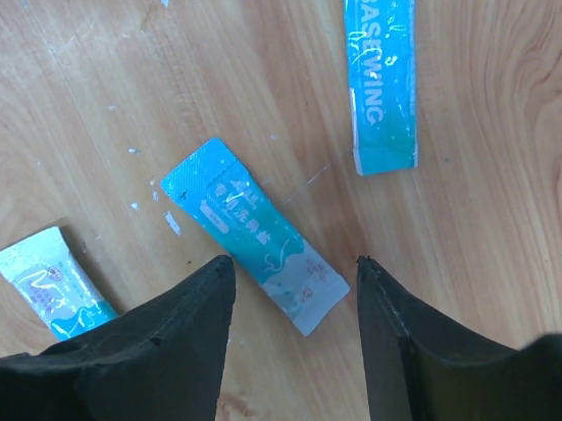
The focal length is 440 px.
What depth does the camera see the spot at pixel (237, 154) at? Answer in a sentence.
The camera is separated from the spot at pixel (237, 154) by 5.8 inches.
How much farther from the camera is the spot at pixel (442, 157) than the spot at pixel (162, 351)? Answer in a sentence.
The range offset of the spot at pixel (442, 157) beyond the spot at pixel (162, 351) is 2.9 inches.
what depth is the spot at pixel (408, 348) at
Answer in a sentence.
The image puts the spot at pixel (408, 348) at a depth of 2.9 inches.
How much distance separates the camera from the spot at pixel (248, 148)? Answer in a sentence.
From the viewpoint of this photo, the spot at pixel (248, 148) is 5.8 inches away.
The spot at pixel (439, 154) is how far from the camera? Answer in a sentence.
The camera sees the spot at pixel (439, 154) at a depth of 6.2 inches.
